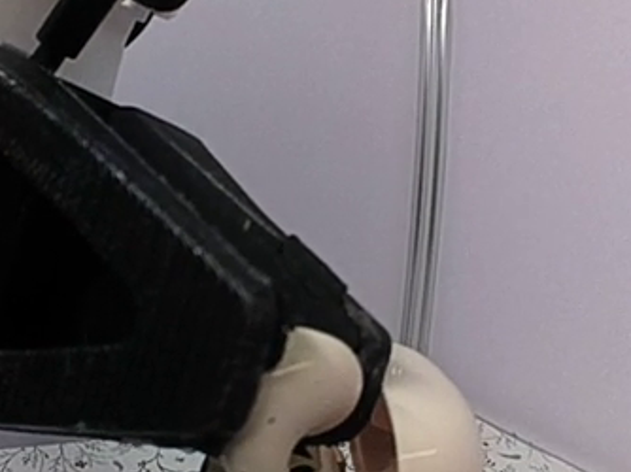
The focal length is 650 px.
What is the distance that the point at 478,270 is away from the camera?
2.703 feet

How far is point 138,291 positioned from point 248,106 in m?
0.711

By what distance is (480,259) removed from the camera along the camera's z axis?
820 mm

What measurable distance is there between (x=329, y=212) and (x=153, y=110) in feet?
0.873

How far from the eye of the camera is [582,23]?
2.184 feet

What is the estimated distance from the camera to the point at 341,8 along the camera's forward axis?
2.637ft

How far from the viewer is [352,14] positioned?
2.668ft

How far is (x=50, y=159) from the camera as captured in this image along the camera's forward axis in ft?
0.250

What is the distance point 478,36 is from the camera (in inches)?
32.00

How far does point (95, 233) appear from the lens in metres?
0.071

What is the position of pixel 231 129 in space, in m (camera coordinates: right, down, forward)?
(-0.099, -0.126, 0.751)

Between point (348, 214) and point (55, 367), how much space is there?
2.578ft

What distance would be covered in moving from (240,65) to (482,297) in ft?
1.381

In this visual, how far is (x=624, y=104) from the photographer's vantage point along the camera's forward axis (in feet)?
2.053

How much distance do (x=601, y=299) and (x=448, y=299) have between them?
25.4cm

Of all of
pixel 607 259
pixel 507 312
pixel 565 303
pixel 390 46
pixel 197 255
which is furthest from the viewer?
pixel 390 46

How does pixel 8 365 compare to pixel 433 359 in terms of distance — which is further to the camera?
pixel 433 359

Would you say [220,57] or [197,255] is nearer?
[197,255]

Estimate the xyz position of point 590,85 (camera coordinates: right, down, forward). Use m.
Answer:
(0.308, -0.167, 0.663)

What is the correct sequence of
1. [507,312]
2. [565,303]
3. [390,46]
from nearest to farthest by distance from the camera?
[565,303]
[507,312]
[390,46]

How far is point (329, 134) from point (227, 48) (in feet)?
0.575

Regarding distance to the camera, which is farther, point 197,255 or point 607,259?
point 607,259

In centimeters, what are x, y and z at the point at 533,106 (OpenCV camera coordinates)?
(26.4, -15.5, 73.7)
